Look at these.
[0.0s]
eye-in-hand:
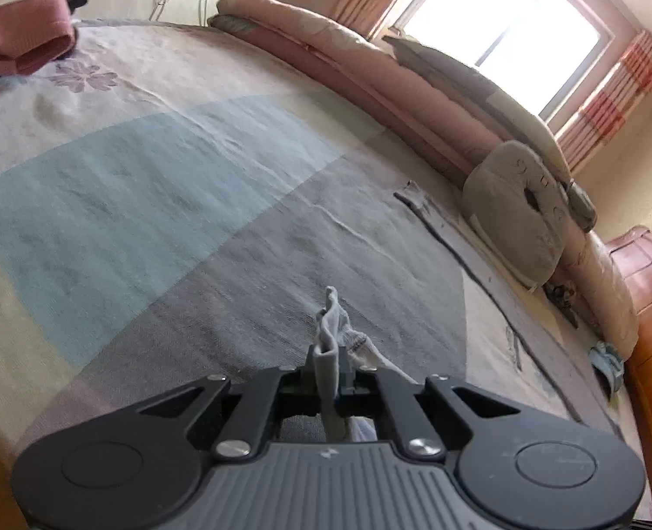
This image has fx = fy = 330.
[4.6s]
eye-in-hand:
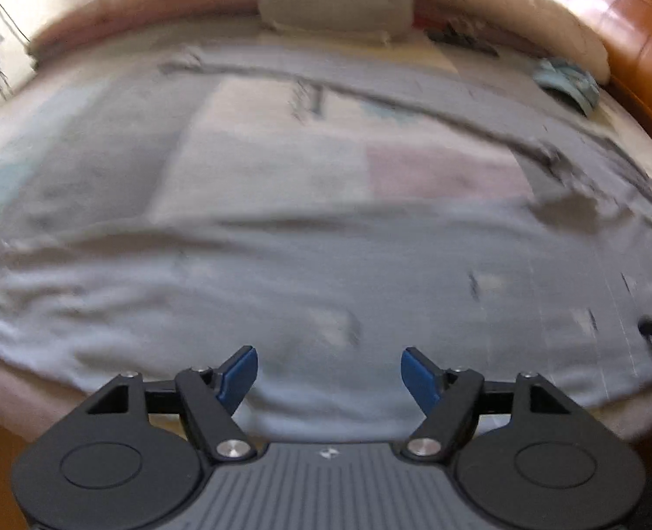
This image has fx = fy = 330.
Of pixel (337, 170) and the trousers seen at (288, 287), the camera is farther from pixel (337, 170).
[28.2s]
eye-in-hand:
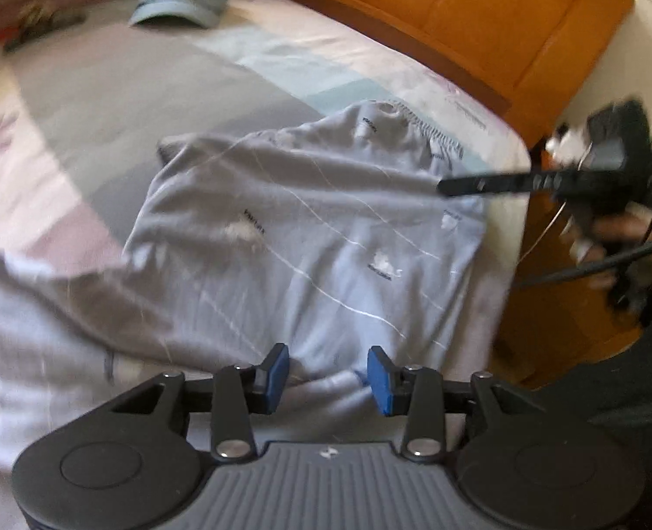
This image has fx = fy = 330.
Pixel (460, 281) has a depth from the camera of 25cm.
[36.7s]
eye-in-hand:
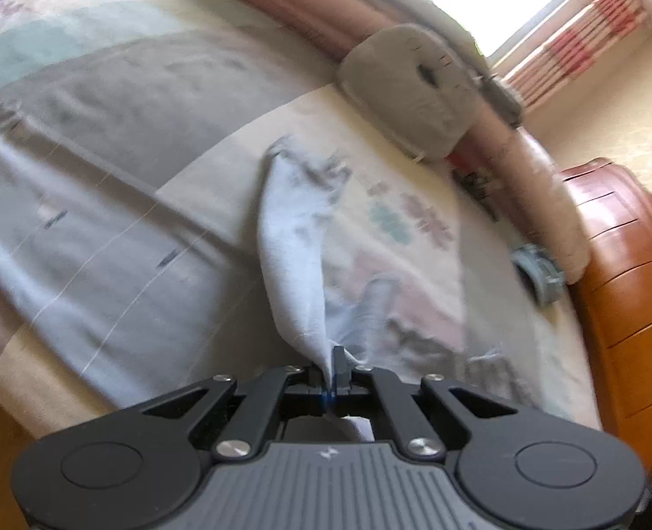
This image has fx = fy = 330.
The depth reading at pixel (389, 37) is 58cm.
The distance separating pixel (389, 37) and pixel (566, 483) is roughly 78cm.
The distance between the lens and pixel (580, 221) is 88cm.
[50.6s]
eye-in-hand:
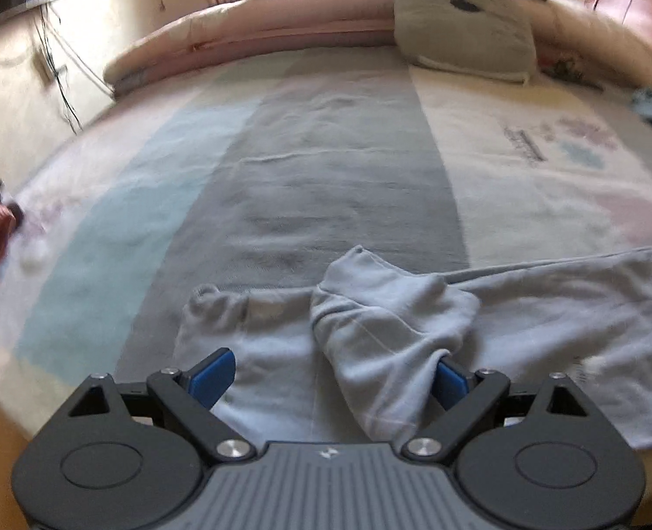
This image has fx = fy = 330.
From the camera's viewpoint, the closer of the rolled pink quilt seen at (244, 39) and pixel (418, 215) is pixel (418, 215).
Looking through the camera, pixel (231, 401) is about 16cm away.
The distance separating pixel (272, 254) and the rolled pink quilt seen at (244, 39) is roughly 80cm.
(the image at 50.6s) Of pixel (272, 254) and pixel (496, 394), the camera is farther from pixel (272, 254).
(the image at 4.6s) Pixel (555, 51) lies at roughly 59cm from the camera.
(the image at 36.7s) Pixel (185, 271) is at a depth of 20cm.
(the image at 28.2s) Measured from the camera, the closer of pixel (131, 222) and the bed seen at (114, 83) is pixel (131, 222).
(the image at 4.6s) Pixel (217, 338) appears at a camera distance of 19cm.
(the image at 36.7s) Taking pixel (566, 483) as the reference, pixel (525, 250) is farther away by 67cm.
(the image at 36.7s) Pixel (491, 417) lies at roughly 7cm from the camera.
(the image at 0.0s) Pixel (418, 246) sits 41cm from the camera.
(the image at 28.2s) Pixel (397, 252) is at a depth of 24cm.
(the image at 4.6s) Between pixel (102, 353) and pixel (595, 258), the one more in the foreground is pixel (102, 353).
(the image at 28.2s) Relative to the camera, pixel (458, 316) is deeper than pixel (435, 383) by 14cm.
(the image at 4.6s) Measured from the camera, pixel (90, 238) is 23cm away.
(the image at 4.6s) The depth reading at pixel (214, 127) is 31cm.
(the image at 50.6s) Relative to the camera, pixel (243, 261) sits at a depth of 23cm.
